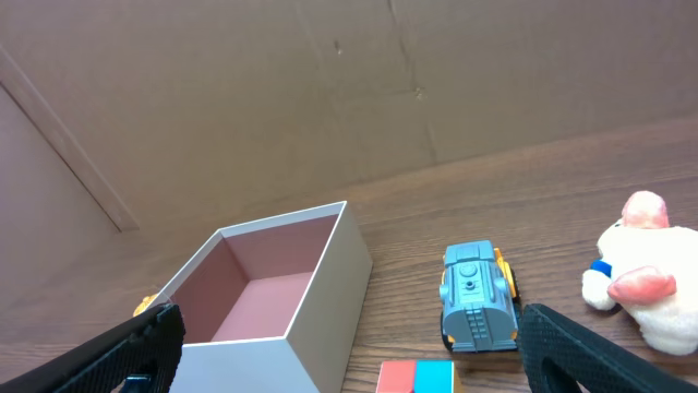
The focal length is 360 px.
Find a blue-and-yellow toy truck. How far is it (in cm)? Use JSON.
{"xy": [479, 297], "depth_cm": 24.3}
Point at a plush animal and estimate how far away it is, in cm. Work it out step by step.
Position in the image: (644, 276)
Edge pixels: (632, 315), (691, 230)
Span in the image = sqrt((691 - 632)^2 + (315 - 230)^2) = 103 px
Actual span: about 6.8 cm
Depth = focal length * actual span / span in the image = 360 * 6.8 / 103 = 23.8 cm
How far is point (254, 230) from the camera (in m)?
0.45
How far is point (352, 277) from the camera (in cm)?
36.9
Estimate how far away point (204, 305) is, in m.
0.42
